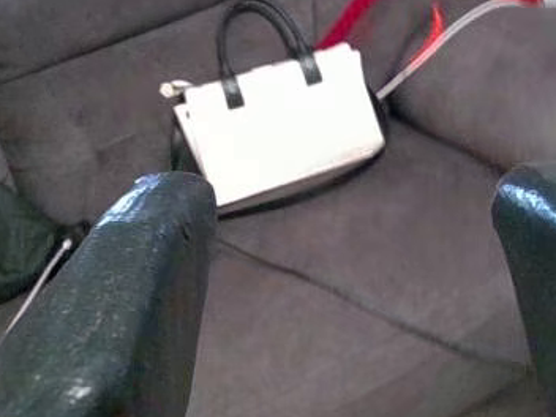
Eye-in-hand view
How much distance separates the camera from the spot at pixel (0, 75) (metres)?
roughly 1.127 m
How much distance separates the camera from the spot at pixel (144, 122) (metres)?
roughly 1.090 m
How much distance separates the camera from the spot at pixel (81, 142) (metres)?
roughly 1.099 m
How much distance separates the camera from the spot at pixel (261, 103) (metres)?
roughly 0.982 m
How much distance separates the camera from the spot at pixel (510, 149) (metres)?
roughly 0.807 m
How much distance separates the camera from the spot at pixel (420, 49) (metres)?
roughly 1.090 m
